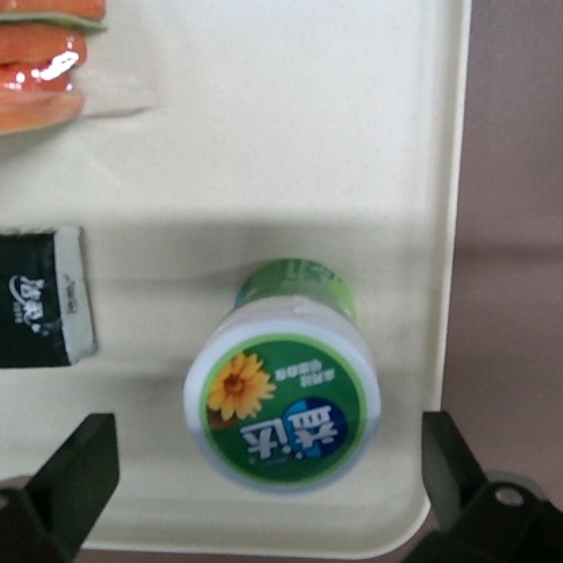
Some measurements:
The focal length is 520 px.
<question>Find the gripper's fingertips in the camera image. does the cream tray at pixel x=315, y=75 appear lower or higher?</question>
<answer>higher</answer>
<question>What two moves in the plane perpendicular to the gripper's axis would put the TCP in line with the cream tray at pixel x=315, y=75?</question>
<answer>right by 13 mm / up by 110 mm</answer>
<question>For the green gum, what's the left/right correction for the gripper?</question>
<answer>right by 3 mm</answer>
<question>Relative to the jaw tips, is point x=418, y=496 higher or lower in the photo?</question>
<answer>lower</answer>
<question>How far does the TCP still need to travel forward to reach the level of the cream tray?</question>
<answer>66 mm</answer>
